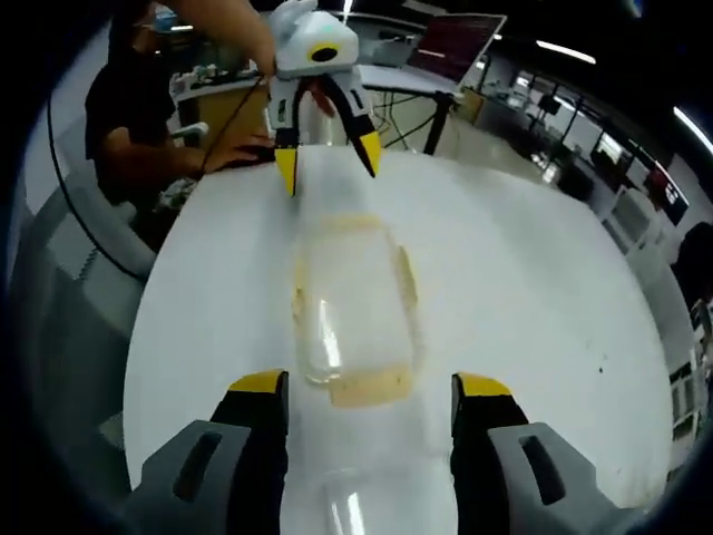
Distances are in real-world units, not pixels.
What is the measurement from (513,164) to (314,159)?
3719mm

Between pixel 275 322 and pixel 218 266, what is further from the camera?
pixel 218 266

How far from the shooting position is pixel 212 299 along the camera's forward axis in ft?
0.639

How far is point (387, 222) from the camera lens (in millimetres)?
293

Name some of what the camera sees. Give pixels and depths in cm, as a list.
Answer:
- container (351, 305): 21.5 cm

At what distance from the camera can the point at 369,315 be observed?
0.693 feet

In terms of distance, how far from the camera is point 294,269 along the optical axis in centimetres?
23.0

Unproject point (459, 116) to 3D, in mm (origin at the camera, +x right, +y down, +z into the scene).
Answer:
(1988, -3316, 3988)

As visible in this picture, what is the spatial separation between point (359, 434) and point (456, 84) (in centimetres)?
58.3

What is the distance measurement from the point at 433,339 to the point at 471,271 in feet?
0.355

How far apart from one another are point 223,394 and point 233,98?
1.835 meters

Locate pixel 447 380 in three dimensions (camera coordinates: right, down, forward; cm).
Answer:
(7.0, 9.5, 18.3)

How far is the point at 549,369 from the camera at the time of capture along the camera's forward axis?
7.68 inches

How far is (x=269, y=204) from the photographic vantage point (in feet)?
0.938

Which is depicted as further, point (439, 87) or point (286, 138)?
point (439, 87)

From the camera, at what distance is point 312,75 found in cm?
17.4

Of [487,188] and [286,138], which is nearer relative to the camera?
[286,138]

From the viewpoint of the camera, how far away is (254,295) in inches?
8.10
